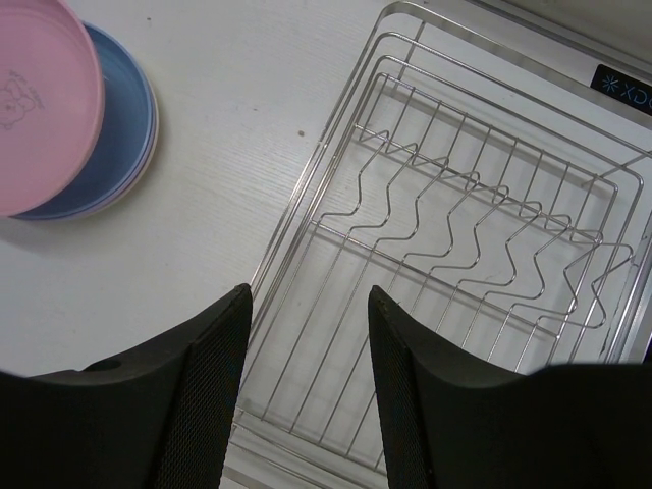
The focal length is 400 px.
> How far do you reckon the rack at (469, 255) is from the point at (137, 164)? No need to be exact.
35 centimeters
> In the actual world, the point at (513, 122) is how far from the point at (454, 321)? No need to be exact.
22 centimeters
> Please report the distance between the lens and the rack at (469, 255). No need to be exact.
42 centimeters
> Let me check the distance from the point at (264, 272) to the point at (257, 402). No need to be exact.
13 centimeters
